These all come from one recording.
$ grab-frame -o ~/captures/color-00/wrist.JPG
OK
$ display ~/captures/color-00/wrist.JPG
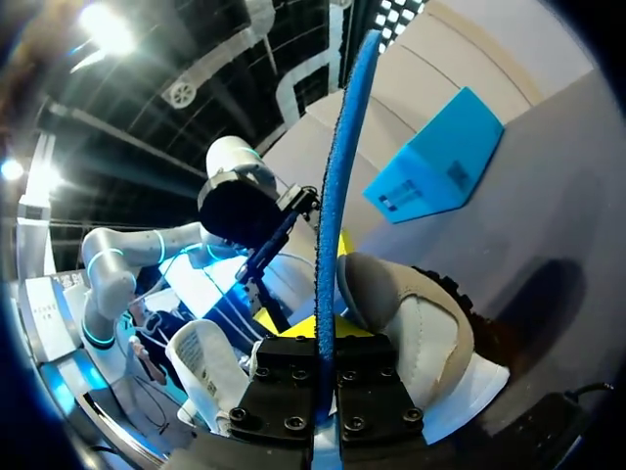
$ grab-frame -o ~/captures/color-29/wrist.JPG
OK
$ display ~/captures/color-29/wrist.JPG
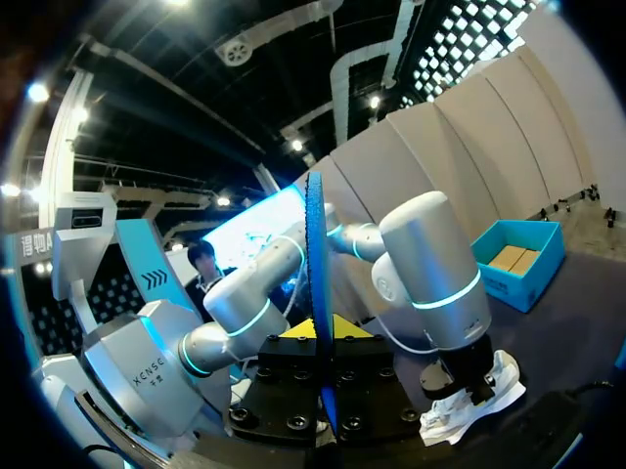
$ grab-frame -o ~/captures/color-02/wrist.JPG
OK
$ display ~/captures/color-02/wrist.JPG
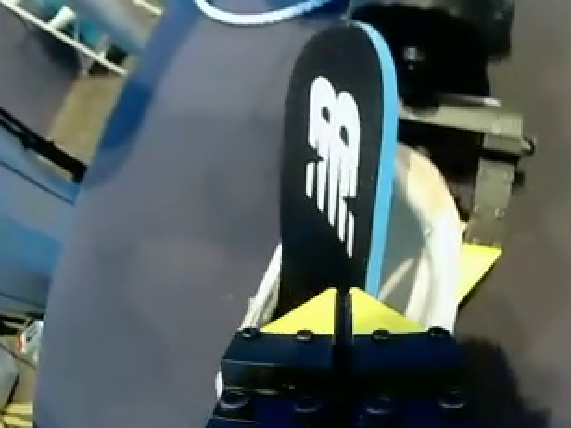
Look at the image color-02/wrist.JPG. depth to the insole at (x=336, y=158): 4.9 inches
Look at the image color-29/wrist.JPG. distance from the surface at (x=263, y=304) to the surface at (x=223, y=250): 61.0 inches
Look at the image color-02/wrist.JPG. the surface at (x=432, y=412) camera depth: 2.7 inches
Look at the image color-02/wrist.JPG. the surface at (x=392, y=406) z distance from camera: 2.8 inches
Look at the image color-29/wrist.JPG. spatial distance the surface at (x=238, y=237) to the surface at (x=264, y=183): 169.8 inches
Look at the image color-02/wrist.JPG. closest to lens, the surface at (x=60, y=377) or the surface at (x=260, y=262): the surface at (x=260, y=262)
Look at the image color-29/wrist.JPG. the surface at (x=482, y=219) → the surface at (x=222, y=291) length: 94.2 inches
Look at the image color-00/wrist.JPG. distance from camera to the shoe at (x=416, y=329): 3.2 inches
